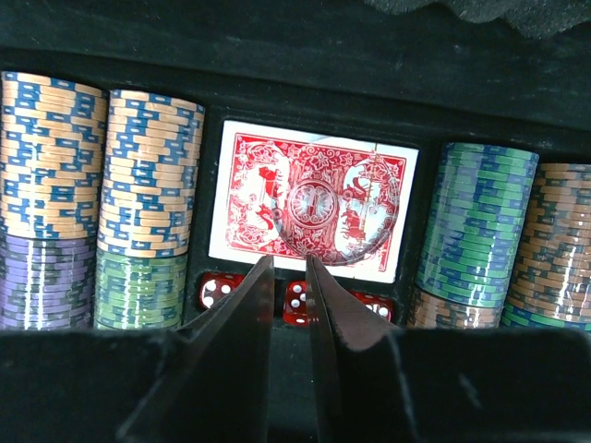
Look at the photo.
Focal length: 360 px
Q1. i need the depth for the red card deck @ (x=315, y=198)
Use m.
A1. 0.166 m.

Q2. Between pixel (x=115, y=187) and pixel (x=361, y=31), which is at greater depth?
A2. Pixel (x=115, y=187).

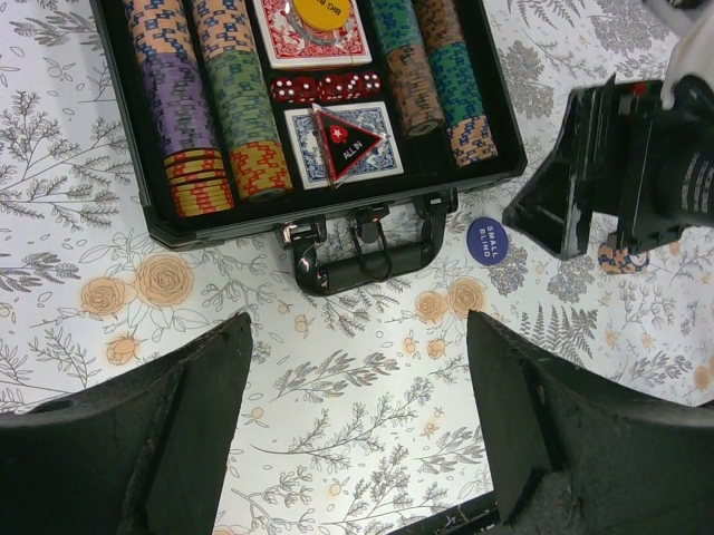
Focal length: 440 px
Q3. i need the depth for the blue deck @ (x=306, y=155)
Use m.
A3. 0.342 m.

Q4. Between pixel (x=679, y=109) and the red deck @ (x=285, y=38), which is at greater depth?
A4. The red deck @ (x=285, y=38).

